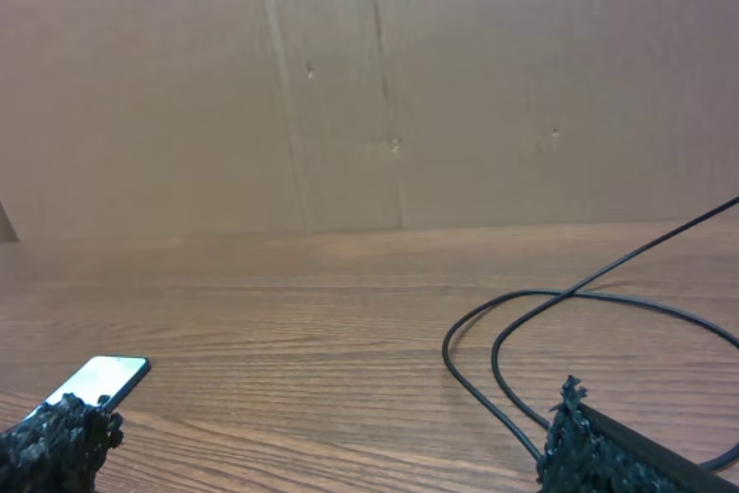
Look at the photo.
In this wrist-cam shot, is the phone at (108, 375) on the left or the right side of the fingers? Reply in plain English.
Left, no doubt.
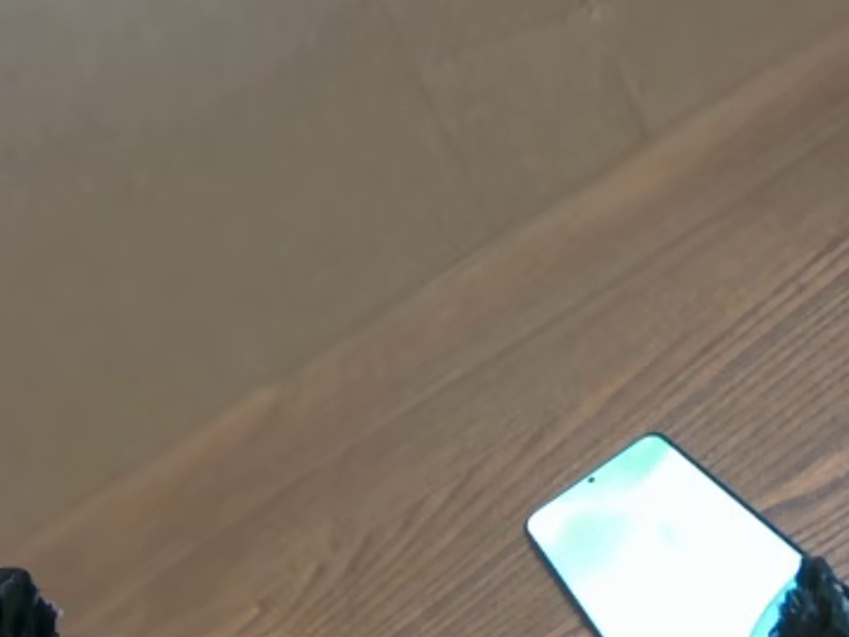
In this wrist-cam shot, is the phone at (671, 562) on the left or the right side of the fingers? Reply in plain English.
Right, no doubt.
